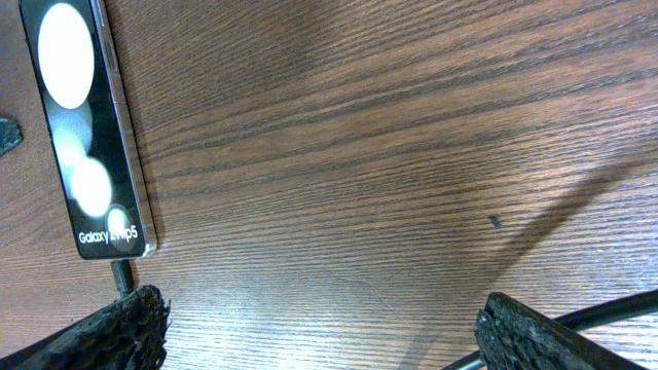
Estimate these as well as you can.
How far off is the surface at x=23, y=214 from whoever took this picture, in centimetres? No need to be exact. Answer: about 25 cm
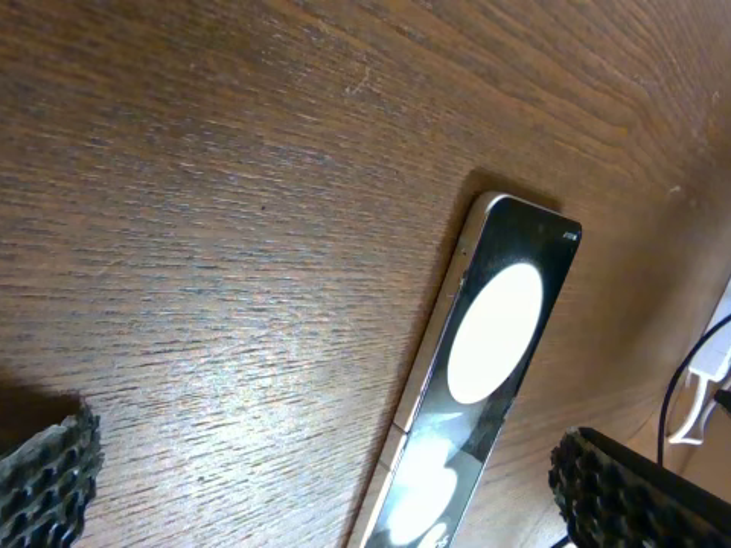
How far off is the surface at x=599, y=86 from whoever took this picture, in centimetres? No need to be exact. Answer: about 19 cm
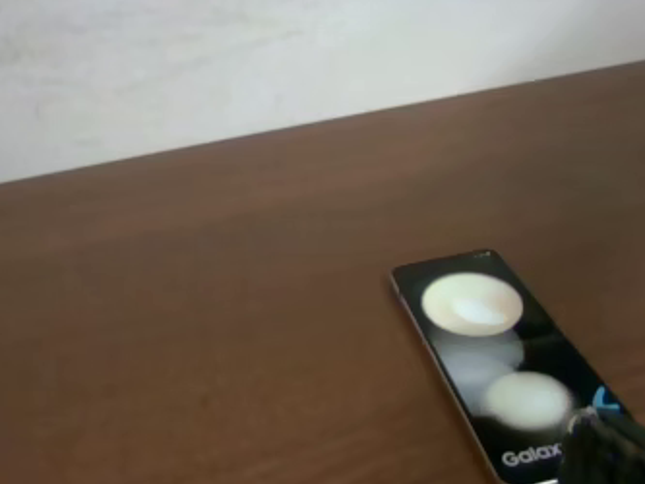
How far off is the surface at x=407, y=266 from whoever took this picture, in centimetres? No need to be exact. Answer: about 41 cm
